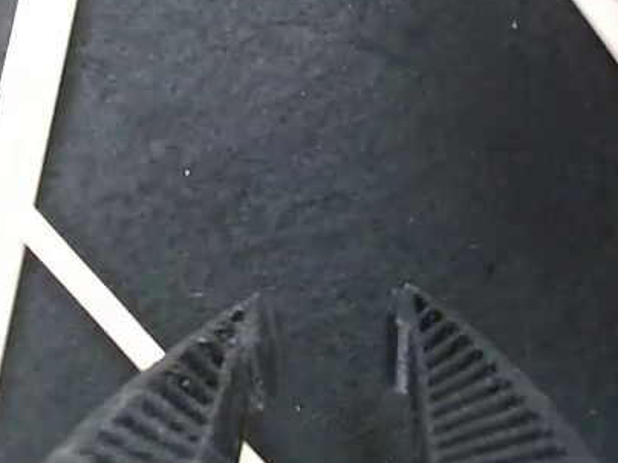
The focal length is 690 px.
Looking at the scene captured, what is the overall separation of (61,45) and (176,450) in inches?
3.86

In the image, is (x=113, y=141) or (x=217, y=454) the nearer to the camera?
(x=217, y=454)

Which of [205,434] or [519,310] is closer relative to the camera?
[205,434]

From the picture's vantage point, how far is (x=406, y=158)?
0.158 m

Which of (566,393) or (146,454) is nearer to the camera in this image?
(146,454)

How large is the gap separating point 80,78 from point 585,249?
0.396ft

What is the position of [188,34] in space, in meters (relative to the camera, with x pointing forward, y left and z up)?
(0.156, 0.027, 0.044)

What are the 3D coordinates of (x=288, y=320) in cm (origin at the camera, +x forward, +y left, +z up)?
(15.2, 0.5, -1.9)

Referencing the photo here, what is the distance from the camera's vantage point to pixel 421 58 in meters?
0.161

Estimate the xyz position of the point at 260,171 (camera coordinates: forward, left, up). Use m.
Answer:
(0.155, 0.011, 0.013)

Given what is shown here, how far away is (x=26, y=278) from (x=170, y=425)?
66 mm

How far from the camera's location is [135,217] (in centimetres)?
15.1

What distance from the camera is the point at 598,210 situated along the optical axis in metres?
0.163

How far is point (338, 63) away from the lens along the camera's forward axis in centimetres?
15.9

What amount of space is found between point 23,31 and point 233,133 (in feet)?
0.162

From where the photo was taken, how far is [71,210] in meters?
0.150

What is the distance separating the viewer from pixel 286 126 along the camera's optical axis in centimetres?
15.6

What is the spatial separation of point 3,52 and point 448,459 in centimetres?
12.4

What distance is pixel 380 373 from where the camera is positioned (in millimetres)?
153

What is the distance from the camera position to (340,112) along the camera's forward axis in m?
0.158

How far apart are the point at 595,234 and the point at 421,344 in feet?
0.229
